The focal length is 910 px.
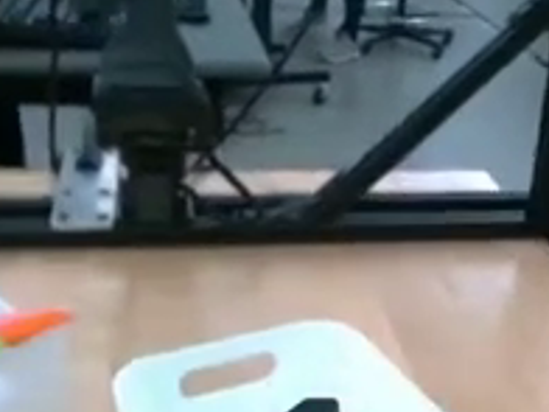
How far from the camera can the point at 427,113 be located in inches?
30.93

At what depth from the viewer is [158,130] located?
75.9 centimetres

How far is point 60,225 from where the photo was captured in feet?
2.579

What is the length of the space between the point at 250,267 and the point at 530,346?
0.242 meters

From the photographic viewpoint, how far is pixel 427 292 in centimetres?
73.5

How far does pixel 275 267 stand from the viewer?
0.767 m

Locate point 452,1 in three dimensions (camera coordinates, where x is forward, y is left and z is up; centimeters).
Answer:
(534.2, -106.1, 120.3)

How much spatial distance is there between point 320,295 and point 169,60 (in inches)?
8.75

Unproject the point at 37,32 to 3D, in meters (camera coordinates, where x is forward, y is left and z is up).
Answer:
(1.122, 0.269, 0.200)

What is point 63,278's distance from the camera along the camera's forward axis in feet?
2.431

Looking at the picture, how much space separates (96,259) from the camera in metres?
0.775

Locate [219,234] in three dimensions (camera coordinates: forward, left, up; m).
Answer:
(0.799, 0.044, -0.025)

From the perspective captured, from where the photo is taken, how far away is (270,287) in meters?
0.734

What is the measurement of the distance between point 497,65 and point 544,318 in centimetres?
22.5

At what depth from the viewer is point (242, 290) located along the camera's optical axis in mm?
733
